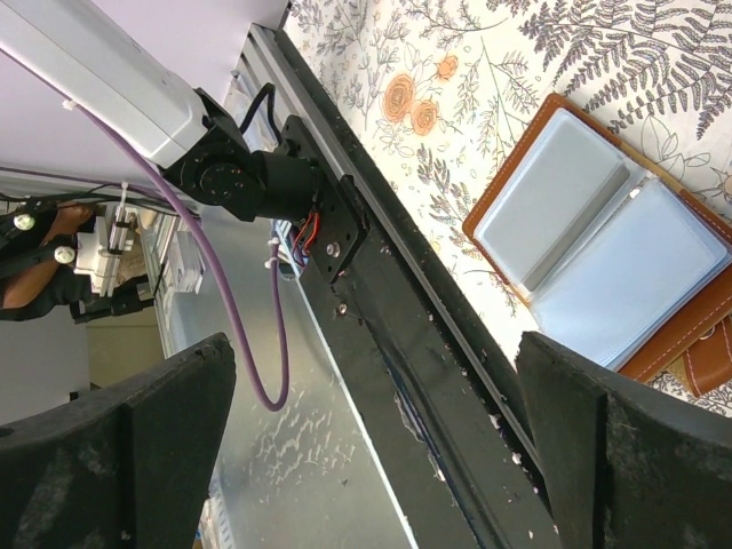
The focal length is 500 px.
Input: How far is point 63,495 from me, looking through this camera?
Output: approx. 7.0cm
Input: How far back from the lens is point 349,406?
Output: approx. 43.8cm
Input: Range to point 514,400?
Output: approx. 30.7cm
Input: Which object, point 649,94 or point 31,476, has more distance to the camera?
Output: point 649,94
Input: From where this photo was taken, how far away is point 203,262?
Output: approx. 76.4cm
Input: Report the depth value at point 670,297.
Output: approx. 20.9cm
